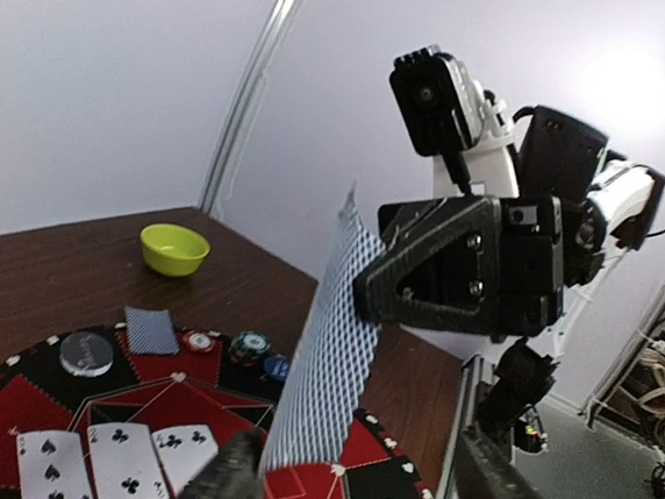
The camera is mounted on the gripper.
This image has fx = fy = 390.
Tell me: point (177, 158) or point (388, 405), which is nearer the camera? -> point (388, 405)
Distance of point (217, 323) from the lens in m? -> 0.534 metres
Does point (358, 268) lie farther from the camera than point (305, 473)? -> nope
Camera distance of point (349, 113) in m? -> 0.792 metres
What is the distance between the camera and point (91, 473) in m? -> 0.250 metres
